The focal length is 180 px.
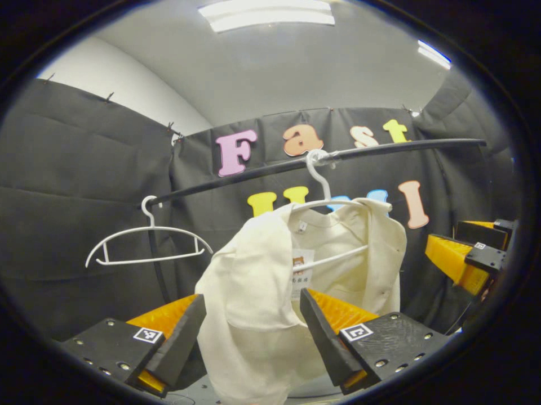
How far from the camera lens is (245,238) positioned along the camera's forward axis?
0.661ft

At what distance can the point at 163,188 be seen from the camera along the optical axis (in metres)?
1.015

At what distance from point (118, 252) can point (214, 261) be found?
77.6 centimetres

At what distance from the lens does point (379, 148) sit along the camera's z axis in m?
0.280

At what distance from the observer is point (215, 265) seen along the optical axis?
0.632ft

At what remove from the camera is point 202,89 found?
6.348ft

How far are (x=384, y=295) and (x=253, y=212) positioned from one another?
0.751m

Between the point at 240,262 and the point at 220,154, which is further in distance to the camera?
the point at 220,154

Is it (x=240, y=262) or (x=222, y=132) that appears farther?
(x=222, y=132)

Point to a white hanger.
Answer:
[327, 188]

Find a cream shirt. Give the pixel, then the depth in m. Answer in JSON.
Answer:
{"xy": [256, 292], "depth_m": 0.173}

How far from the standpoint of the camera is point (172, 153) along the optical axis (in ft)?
3.868

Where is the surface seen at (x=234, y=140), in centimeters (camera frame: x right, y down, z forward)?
(-23.2, -46.6, 111.2)

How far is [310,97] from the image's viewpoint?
2.168 metres

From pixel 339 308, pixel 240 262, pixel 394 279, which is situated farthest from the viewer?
pixel 394 279

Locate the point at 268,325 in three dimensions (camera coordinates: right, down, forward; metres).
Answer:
(0.003, 0.160, 0.160)

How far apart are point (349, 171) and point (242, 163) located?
0.616 metres

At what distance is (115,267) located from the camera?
54.7cm

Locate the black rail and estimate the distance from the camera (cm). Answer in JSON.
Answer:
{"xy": [397, 147], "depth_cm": 26.9}

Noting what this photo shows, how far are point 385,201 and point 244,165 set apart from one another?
817 mm
